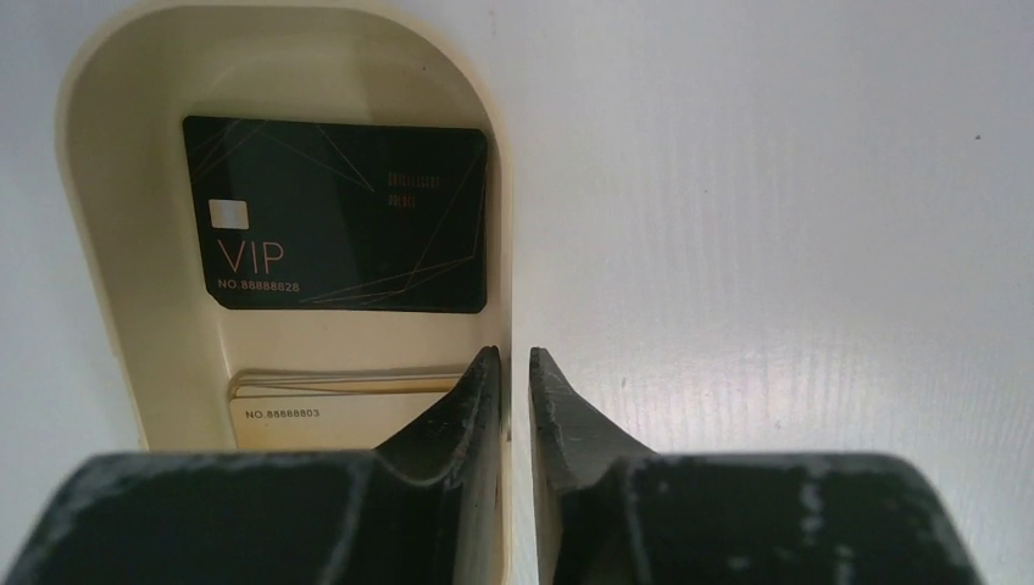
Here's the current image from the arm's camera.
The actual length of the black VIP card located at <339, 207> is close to 8.9 cm.
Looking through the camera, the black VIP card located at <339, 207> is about 16.1 cm away.
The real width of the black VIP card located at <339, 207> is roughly 5.8 cm.
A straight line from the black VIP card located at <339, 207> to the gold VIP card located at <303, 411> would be 7.4 cm long.
